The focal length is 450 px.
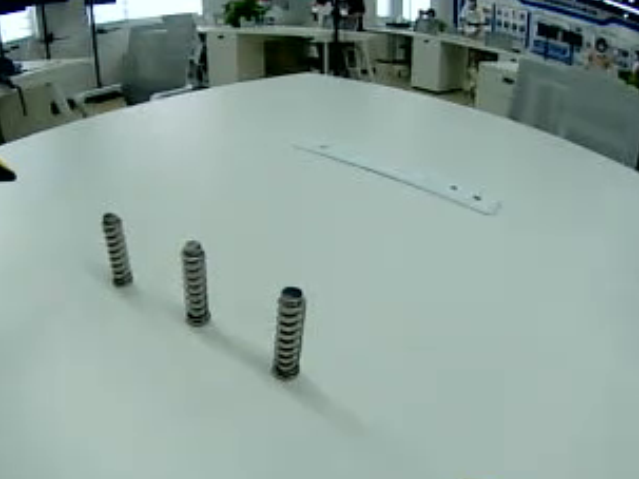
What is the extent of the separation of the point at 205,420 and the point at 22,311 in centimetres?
18.1

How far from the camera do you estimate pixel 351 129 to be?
739 mm

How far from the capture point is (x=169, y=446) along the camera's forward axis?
0.203 meters

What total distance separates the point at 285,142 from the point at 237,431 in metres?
0.501

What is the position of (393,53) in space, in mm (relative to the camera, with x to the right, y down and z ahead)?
(1128, -2546, 5729)

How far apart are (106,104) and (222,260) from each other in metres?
2.406

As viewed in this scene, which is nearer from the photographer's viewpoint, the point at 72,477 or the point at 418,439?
the point at 72,477

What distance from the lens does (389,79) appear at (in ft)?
17.953

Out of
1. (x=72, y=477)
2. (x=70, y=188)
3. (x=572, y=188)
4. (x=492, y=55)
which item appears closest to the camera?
(x=72, y=477)

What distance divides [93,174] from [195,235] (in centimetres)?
23.2

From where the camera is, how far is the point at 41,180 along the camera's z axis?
501 mm

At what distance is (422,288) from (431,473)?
170 mm

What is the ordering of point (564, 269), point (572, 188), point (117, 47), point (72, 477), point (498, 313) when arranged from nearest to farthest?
1. point (72, 477)
2. point (498, 313)
3. point (564, 269)
4. point (572, 188)
5. point (117, 47)

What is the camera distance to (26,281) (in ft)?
1.017

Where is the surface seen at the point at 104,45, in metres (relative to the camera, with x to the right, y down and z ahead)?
(-2.278, -2.277, 4.235)

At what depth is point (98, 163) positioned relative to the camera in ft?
1.817

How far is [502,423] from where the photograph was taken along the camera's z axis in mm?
239

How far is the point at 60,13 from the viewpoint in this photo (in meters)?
3.731

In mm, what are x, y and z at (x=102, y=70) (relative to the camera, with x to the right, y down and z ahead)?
(-2332, -1987, 4316)

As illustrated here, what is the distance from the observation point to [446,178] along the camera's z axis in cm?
57.8

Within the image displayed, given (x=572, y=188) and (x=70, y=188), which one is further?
(x=572, y=188)

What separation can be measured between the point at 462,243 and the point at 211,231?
0.802 feet
